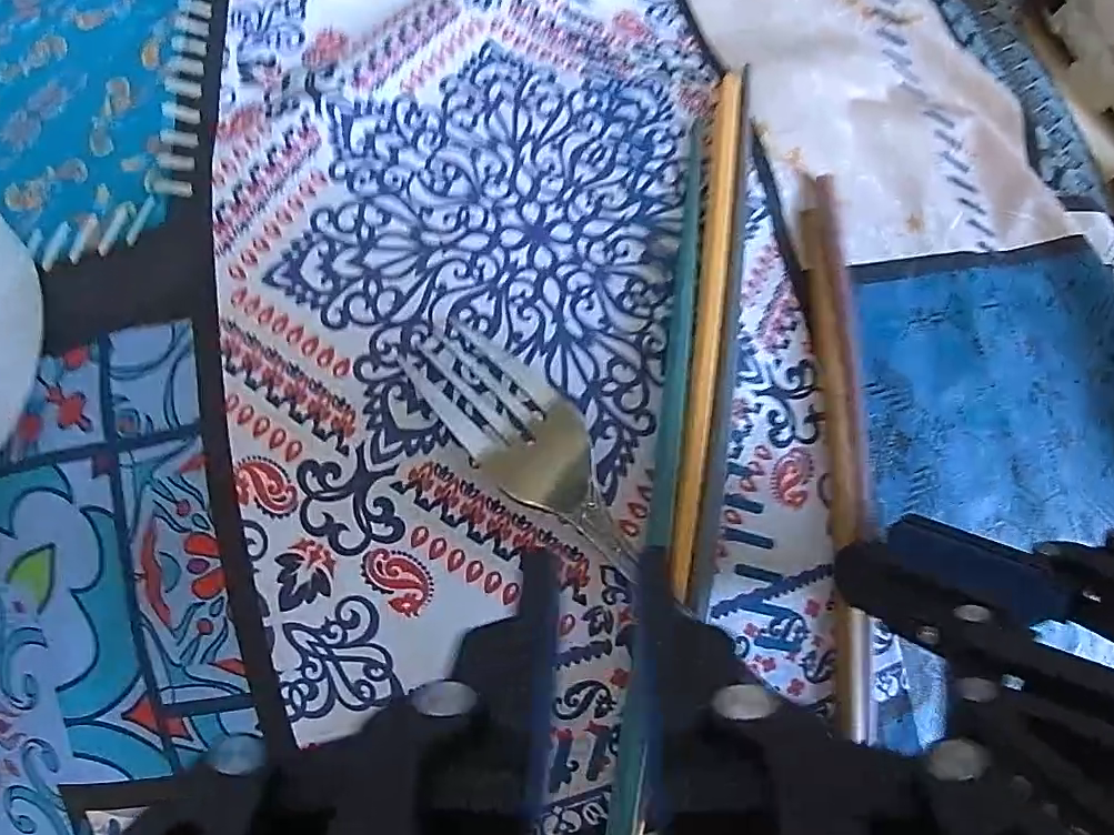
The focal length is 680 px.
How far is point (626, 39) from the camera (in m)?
0.216
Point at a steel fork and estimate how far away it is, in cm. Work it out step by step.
Location: (525, 436)
Endpoints: (499, 486), (570, 400)
Size in pixels = √((570 - 499)² + (486 - 400)²) = 112 px
Actual size ≈ 2.8 cm
Depth = focal length · actual size / size in pixels = 680 · 2.8 / 112 = 17.0 cm
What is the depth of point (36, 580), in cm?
12.2
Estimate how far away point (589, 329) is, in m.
0.181
